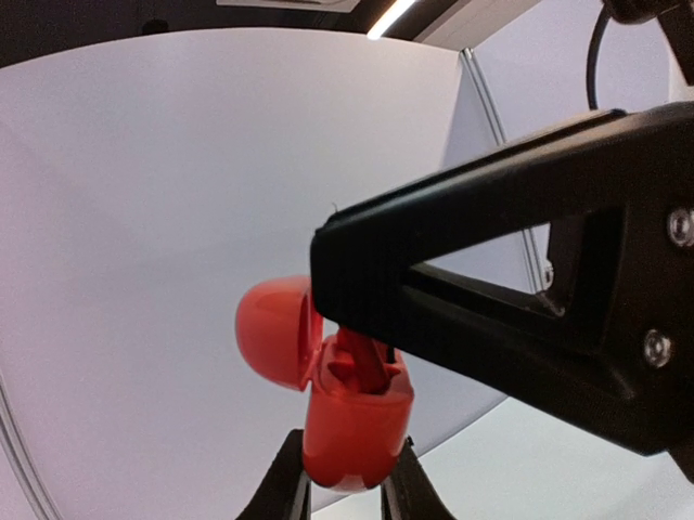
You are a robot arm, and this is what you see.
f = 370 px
Depth check: which is nearer the camera, pixel (555, 434) or pixel (442, 397)?
[A] pixel (555, 434)
[B] pixel (442, 397)
[A]
Please report the distance between the lens and pixel (126, 130).
[A] 42.8 inches
[B] 91.2 inches
[C] 20.1 inches
[D] 9.4 inches
[C]
Looking at this photo, would you say pixel (410, 30) is nearer to the camera than pixel (236, 457)?
[A] Yes
[B] No
[B]
Is pixel (472, 38) further away from the camera than pixel (583, 484)?
[A] No
[B] Yes
[B]
